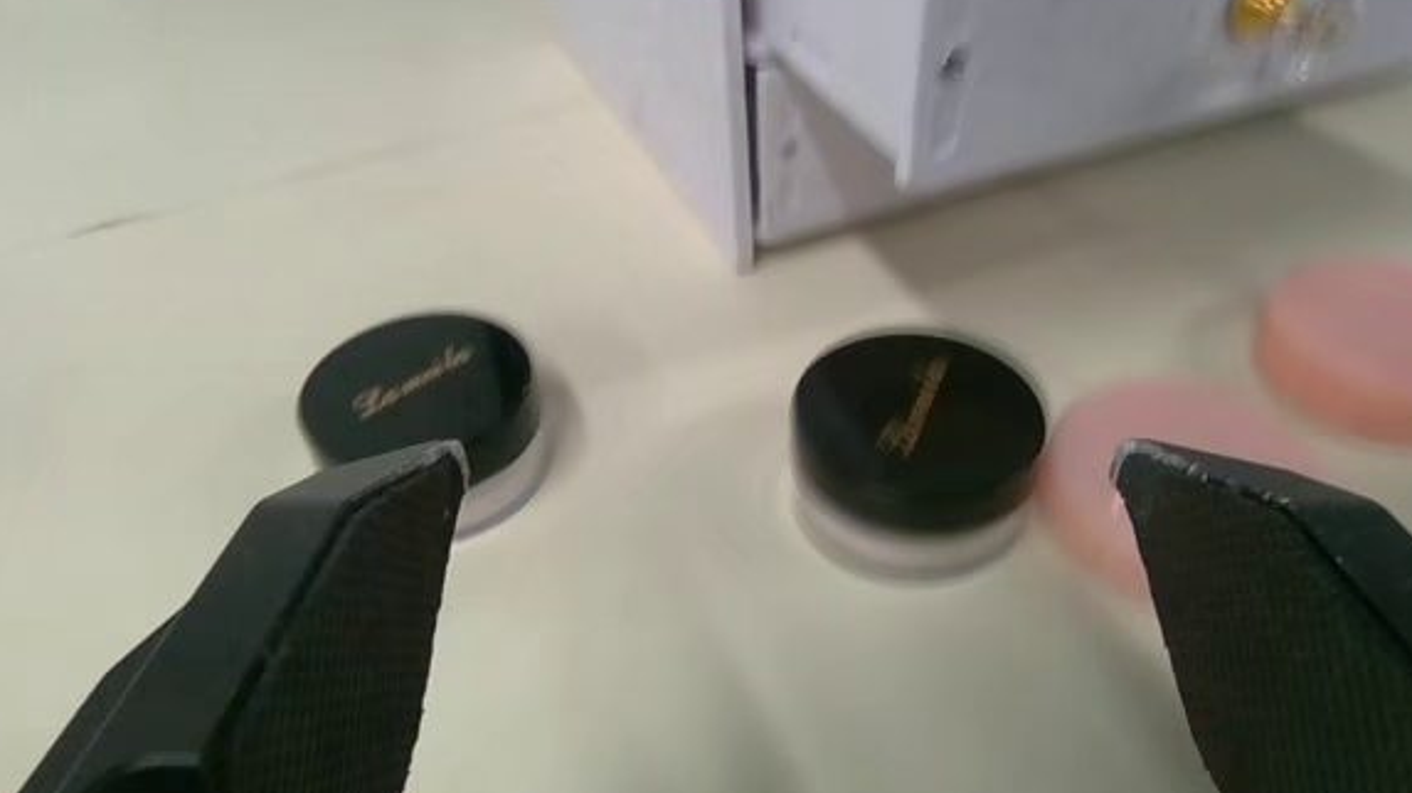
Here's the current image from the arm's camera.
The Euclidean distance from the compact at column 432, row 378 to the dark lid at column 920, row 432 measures 10.8cm.
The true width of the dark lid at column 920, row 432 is 5.1cm.
